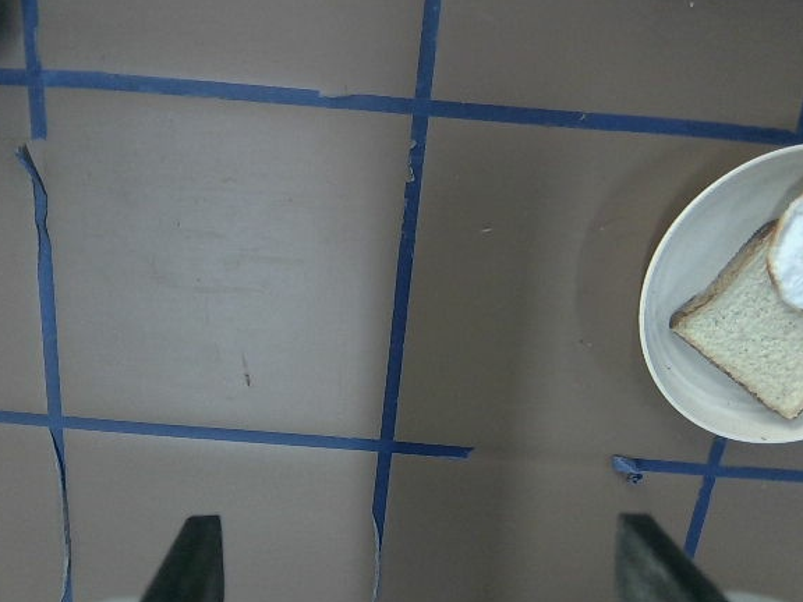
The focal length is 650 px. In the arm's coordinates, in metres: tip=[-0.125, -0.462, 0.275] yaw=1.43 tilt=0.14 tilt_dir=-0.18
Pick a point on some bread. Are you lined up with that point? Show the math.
Bread: pixel (739, 323)
Spot straight below the gripper: (386, 280)
Offset right in the image ≈ 0.230 m
Offset up in the image ≈ -0.031 m
Image right, in the arm's axes = (cos(yaw), sin(yaw)) = (cos(1.43), sin(1.43)) = (0.140, 0.990)
Image up, in the arm's axes = (-sin(yaw), cos(yaw)) = (-0.990, 0.140)
Move = offset right × image right + offset up × image up = 0.230 × (0.140, 0.990) + (-0.031) × (-0.990, 0.140) = (0.063, 0.223) m
Target = tip + move = (-0.125, -0.462) + (0.063, 0.223) = (-0.062, -0.239) m
Length of the move = √(0.063² + 0.223²) = 0.232 m
Lined up (within 0.02 m)? 0.232 ≥ 0.02, so no
